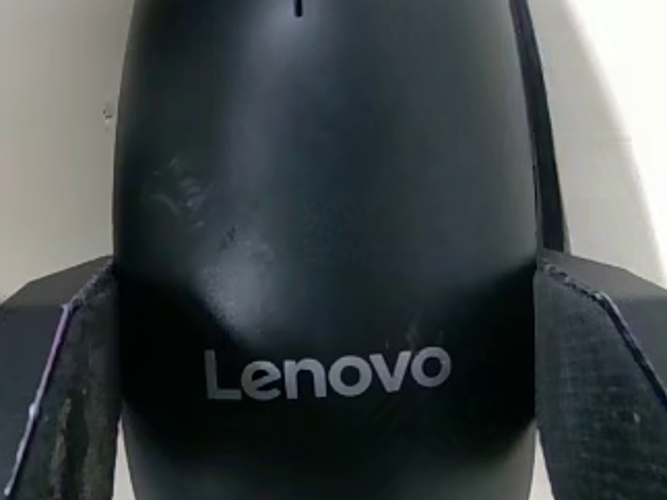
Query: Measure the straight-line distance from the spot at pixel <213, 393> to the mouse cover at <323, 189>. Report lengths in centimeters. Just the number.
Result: 2.5
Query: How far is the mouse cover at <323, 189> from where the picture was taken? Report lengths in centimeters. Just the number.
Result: 8.8
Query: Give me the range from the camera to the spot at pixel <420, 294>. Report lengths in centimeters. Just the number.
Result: 8.7
